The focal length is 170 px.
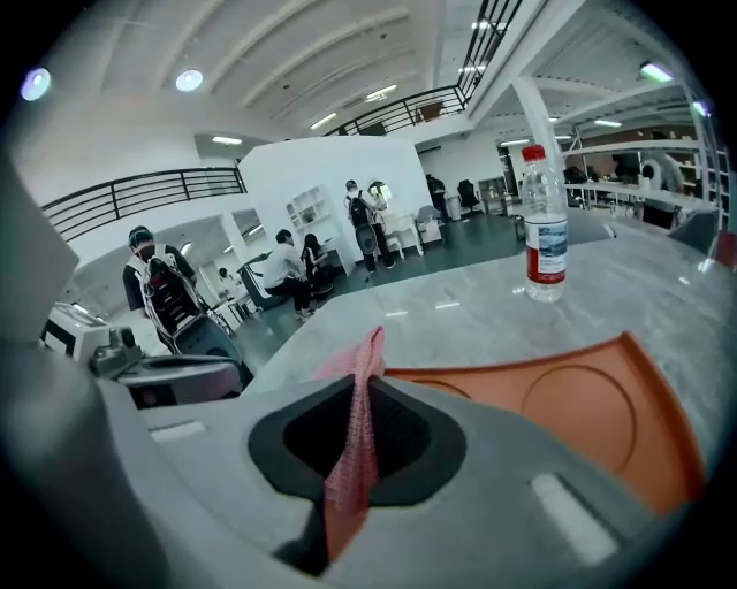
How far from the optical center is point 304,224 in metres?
3.43

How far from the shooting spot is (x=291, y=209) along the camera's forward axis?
3348 millimetres

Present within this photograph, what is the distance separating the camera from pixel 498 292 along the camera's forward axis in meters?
0.28

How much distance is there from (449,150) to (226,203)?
5587 millimetres

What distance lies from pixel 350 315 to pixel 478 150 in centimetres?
555.7

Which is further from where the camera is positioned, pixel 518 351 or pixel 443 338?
pixel 443 338

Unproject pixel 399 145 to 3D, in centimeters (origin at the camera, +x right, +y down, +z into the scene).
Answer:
(60.6, -255.6, 253.1)

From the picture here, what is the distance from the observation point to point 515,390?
8.3 cm

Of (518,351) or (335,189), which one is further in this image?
(335,189)

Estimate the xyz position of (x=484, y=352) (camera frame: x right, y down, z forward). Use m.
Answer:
(0.152, 0.080, 0.190)

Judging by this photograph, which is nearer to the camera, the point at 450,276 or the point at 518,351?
the point at 518,351

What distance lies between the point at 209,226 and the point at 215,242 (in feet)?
1.75

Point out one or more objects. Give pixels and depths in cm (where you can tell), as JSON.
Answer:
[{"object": "bottle", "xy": [544, 231]}, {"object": "cloth", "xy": [351, 443], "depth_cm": 8.4}, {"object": "box", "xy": [576, 404]}]

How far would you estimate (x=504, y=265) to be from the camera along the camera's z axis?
1.122ft

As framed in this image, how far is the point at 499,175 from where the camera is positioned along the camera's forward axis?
3.44 meters

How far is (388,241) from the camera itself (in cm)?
307.5

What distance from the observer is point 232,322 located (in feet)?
11.17

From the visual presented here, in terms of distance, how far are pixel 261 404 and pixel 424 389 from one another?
7.9 centimetres
